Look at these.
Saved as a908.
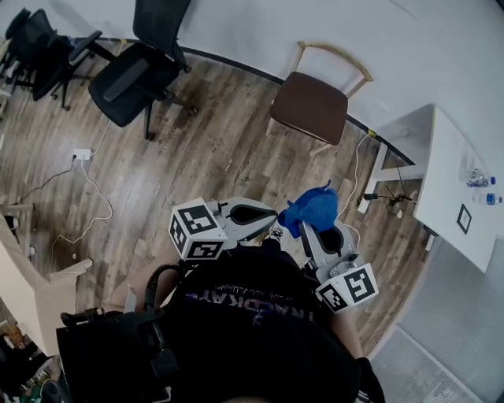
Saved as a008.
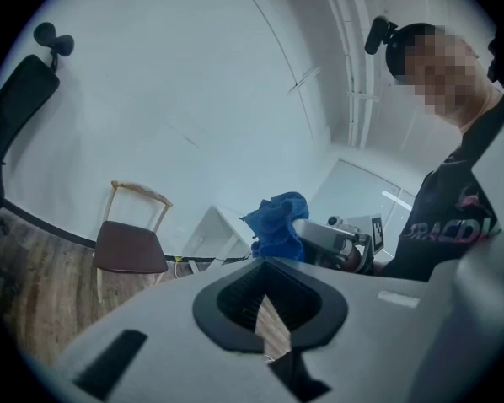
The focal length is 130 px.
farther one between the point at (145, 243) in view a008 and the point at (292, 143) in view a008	The point at (292, 143) in view a008
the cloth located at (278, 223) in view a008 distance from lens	0.124 metres
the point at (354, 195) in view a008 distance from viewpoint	1.541 metres
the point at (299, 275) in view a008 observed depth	0.075 metres
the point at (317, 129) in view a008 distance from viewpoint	1.500 metres
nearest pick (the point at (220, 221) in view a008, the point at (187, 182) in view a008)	The point at (187, 182) in view a008
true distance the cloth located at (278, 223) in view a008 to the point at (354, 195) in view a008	2.045 metres
